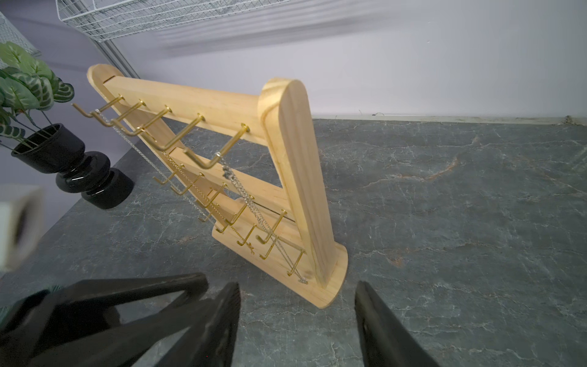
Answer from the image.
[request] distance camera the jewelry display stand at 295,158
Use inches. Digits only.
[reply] 4.4
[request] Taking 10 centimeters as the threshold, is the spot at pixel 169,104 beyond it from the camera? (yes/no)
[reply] yes
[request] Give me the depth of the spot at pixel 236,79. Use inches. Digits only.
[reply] 22.7
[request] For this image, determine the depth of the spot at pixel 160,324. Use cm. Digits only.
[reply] 12.3
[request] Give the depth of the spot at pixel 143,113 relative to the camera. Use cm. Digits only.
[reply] 20.7
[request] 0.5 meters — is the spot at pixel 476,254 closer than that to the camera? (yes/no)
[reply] yes
